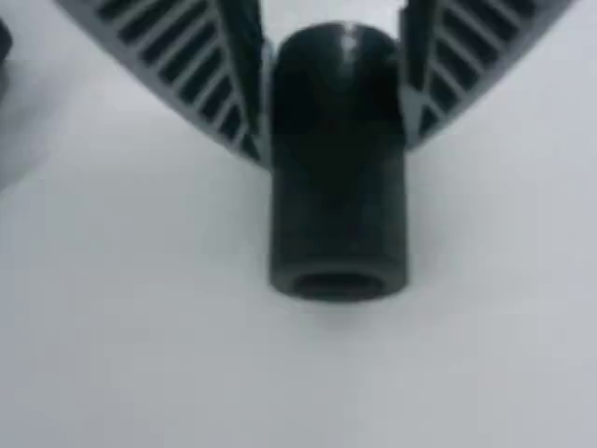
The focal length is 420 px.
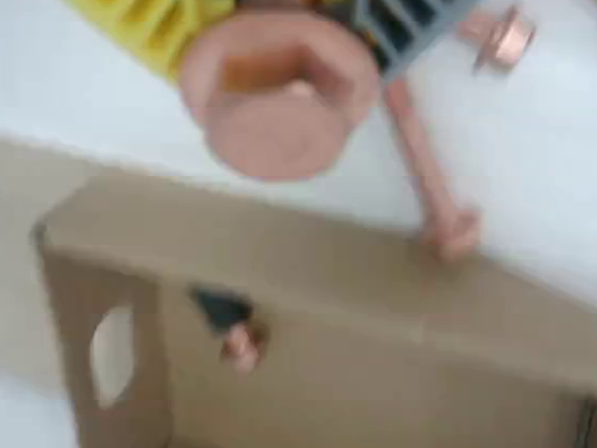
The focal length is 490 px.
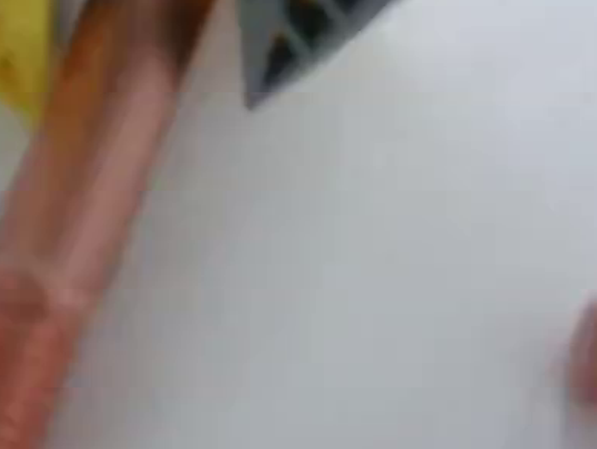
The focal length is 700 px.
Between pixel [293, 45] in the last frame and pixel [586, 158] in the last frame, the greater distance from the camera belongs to pixel [586, 158] in the last frame.
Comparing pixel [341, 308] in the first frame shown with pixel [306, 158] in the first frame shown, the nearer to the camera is pixel [306, 158] in the first frame shown.
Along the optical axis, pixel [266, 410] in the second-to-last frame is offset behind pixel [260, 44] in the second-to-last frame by 0.204 m.
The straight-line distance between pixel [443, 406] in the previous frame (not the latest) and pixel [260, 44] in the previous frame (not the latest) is 0.224 m.
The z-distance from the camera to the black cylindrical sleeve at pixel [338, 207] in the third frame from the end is 0.080 m.
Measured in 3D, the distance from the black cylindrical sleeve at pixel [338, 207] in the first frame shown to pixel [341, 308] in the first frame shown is 0.067 m.
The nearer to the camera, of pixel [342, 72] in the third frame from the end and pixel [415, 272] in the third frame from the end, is pixel [342, 72] in the third frame from the end.
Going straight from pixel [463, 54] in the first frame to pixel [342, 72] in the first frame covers 0.025 m.
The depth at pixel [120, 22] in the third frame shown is 0.102 m.
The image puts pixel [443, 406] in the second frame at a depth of 0.246 m.
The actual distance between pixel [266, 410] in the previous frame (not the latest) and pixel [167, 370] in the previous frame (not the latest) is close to 0.059 m.
